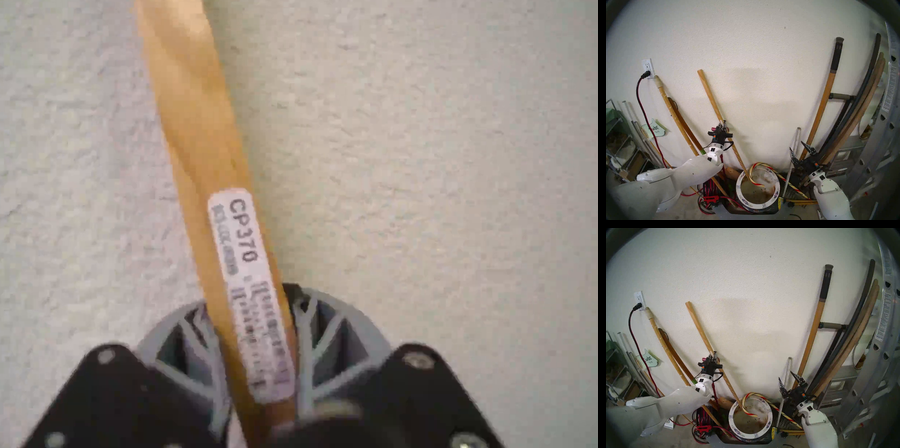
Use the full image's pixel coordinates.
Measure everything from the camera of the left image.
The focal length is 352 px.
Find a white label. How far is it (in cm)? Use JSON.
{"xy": [248, 285], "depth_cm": 7.8}
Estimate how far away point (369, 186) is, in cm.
13.6
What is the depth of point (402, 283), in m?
0.133
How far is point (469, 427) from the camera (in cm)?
5.8
